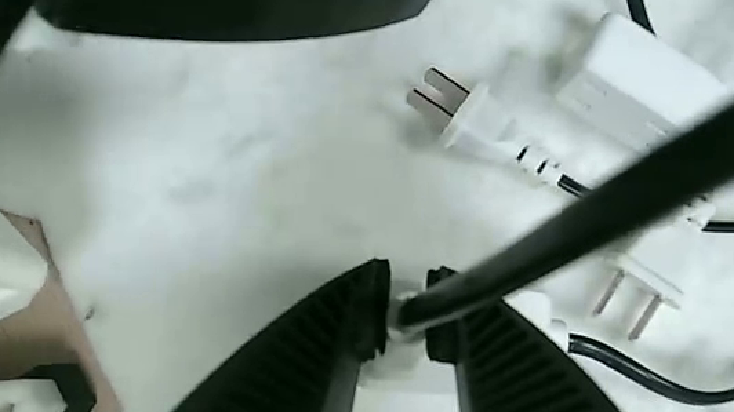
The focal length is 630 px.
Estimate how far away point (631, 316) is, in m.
0.186
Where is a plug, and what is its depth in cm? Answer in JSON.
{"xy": [654, 258], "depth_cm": 17.7}
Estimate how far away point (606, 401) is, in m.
0.092
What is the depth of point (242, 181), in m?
0.196
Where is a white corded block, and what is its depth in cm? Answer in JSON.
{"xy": [17, 266], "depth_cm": 15.9}
